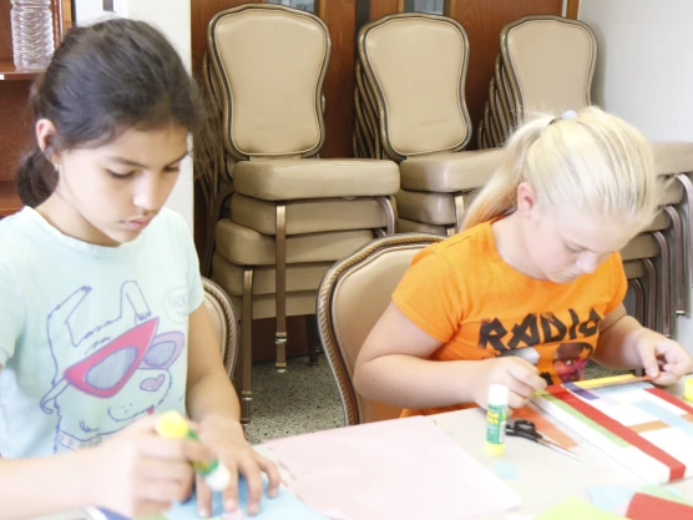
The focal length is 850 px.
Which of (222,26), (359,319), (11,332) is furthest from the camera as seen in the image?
(222,26)

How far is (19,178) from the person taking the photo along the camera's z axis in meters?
1.15

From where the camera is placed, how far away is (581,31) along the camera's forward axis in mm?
3265

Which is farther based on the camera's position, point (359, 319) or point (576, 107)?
point (576, 107)

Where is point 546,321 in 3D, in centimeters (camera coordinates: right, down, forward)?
(32, 10, 137)

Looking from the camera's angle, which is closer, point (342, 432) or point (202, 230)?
point (342, 432)

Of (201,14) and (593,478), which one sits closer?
(593,478)

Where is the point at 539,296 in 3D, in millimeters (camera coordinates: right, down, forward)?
(310, 58, 1368)

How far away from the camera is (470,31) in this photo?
332 cm

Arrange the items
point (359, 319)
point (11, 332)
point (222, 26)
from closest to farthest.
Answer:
point (11, 332) → point (359, 319) → point (222, 26)

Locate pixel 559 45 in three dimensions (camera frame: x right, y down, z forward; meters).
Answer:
(0.80, -0.80, 3.21)

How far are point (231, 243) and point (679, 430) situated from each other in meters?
1.71

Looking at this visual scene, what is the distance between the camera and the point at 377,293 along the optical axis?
4.85 ft

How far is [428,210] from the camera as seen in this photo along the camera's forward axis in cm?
275

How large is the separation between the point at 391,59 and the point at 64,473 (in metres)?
2.38

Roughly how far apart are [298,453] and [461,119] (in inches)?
88.2

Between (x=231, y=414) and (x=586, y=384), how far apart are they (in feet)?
1.71

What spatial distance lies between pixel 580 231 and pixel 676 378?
27cm

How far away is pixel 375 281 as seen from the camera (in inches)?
58.2

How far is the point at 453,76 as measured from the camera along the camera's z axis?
9.97 feet

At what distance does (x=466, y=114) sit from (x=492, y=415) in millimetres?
2187

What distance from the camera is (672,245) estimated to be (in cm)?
306

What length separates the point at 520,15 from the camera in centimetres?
340
